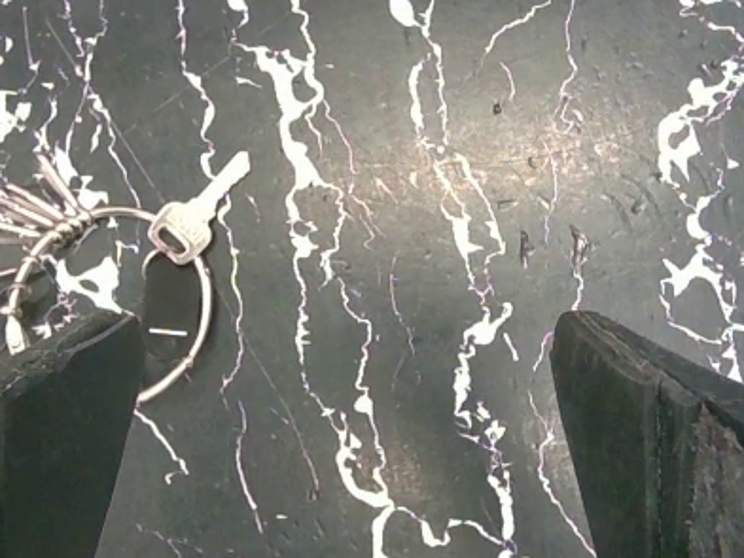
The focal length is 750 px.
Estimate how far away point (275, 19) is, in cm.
31.3
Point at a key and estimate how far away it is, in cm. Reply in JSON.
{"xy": [182, 233], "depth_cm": 30.8}
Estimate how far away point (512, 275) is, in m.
0.298
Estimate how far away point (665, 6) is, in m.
0.296
